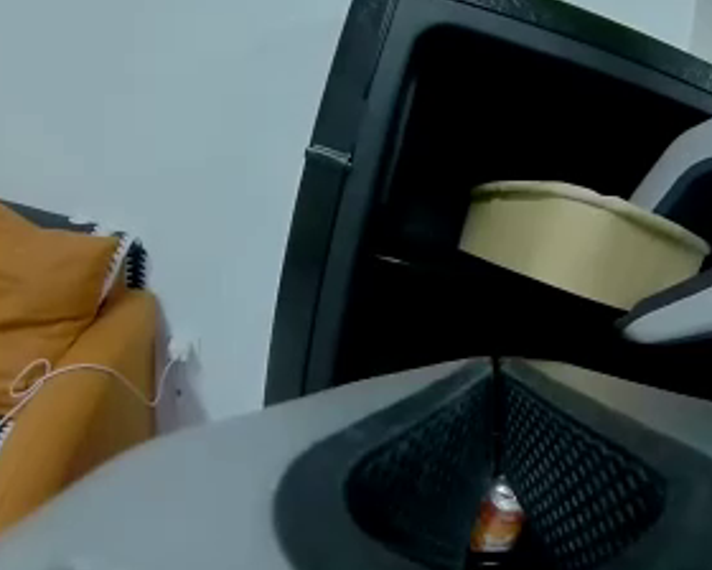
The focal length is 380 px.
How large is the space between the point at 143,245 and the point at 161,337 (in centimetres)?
21.9

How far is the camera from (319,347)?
204 millimetres

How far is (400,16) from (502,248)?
0.122 meters

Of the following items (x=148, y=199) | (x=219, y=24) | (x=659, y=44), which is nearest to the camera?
(x=659, y=44)

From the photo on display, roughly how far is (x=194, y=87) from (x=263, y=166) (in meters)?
0.226

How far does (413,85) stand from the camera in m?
0.178

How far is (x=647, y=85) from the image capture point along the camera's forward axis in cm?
14.0

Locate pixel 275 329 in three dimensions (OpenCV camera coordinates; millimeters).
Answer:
(-40, 23, 207)

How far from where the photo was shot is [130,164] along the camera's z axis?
0.811 m

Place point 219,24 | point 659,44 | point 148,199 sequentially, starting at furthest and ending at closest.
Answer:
point 148,199
point 219,24
point 659,44

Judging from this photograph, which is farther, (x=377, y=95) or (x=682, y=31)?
(x=682, y=31)

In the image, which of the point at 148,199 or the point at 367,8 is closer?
the point at 367,8

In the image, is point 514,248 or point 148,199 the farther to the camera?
point 148,199

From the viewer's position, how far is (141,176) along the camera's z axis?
825mm

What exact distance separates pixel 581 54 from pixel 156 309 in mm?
987

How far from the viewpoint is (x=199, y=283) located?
94.0 cm

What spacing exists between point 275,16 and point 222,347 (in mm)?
779

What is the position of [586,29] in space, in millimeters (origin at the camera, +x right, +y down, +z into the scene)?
(109, -126, 137)

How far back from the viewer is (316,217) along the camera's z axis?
18.6 cm

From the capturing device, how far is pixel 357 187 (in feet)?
0.585

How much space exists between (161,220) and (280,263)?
28.4 cm

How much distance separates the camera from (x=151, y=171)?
0.825 metres

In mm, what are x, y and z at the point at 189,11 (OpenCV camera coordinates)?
(-398, -541, 703)
